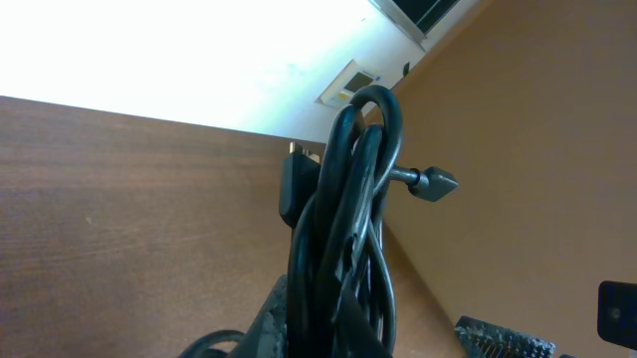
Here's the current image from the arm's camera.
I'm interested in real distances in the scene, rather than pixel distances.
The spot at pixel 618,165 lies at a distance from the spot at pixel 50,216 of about 95cm.
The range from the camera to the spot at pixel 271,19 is 53cm.
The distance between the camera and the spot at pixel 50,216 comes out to 36cm.
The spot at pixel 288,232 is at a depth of 62cm.
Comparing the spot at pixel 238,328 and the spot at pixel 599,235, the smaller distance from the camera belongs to the spot at pixel 238,328.
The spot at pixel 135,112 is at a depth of 54cm.
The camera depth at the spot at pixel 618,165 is 64cm.
